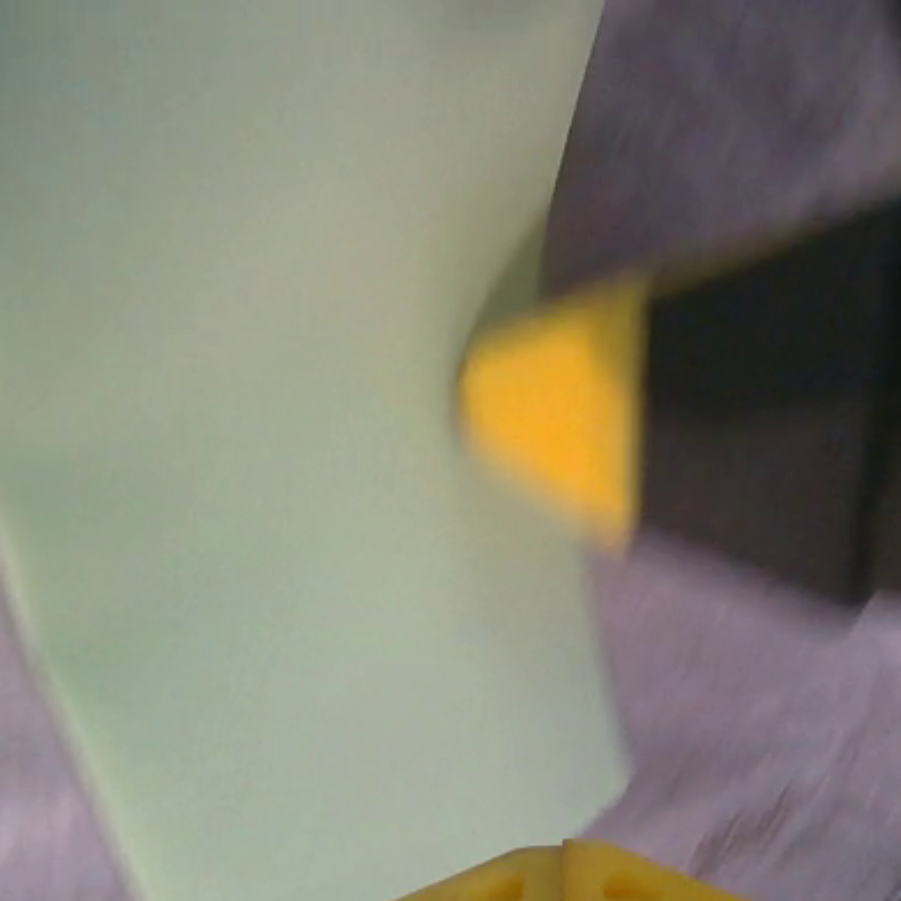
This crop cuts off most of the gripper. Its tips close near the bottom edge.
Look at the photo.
<question>How far should the hand move laterally to line up with the pale green paper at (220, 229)?
Options: 0.044 meters right | 0.044 meters left</question>
<answer>0.044 meters left</answer>
<question>What's the approach distance from the fingertips to the pale green paper?
Options: 0.055 meters | 0.169 meters | 0.296 meters | 0.097 meters</question>
<answer>0.055 meters</answer>
